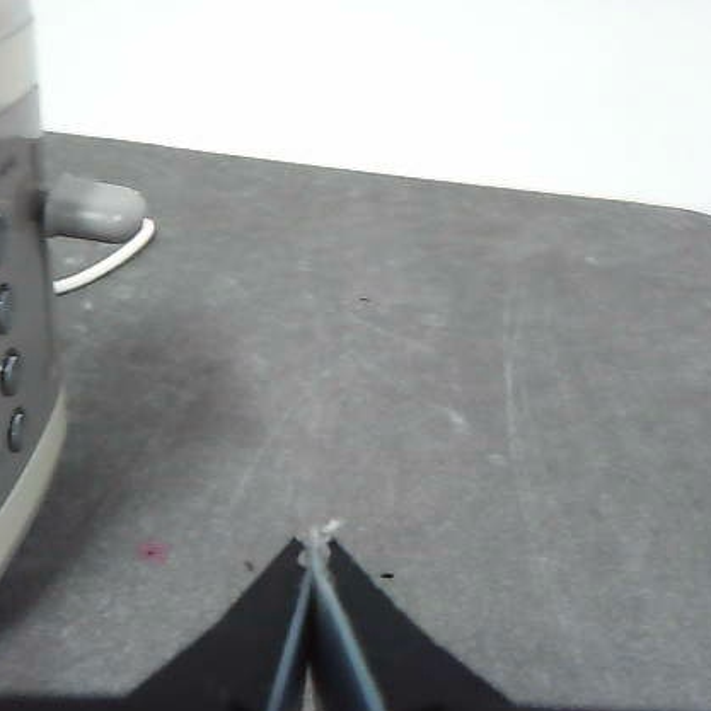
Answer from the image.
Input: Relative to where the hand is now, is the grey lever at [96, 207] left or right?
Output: Left
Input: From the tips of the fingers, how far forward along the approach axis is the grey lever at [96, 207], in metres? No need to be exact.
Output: 0.13 m
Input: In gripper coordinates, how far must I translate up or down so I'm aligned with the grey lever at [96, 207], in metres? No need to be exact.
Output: 0.04 m up
